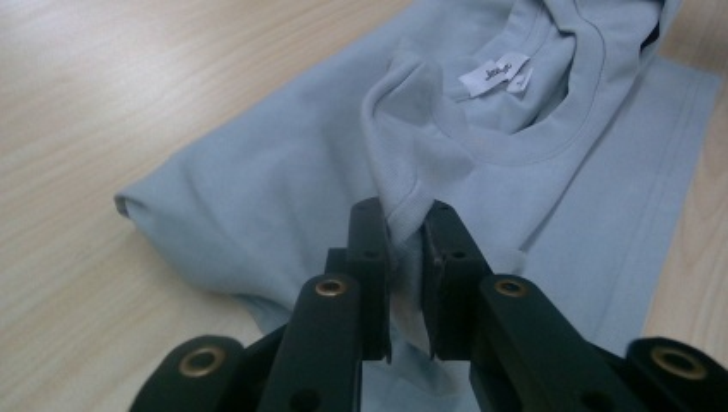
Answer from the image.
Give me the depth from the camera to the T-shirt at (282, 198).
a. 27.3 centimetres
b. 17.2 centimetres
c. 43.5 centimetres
b.

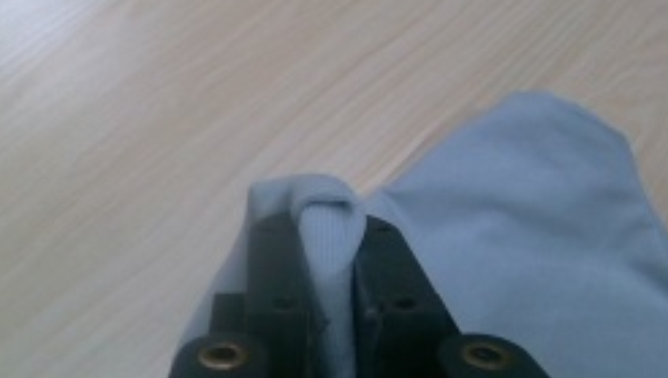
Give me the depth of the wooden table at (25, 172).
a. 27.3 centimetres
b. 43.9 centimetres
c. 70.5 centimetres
a.

